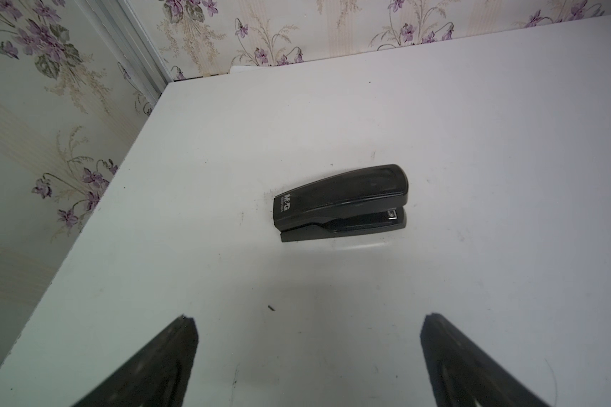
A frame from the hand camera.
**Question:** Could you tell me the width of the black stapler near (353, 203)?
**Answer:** 4.6 cm

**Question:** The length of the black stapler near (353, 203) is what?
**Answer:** 9.8 cm

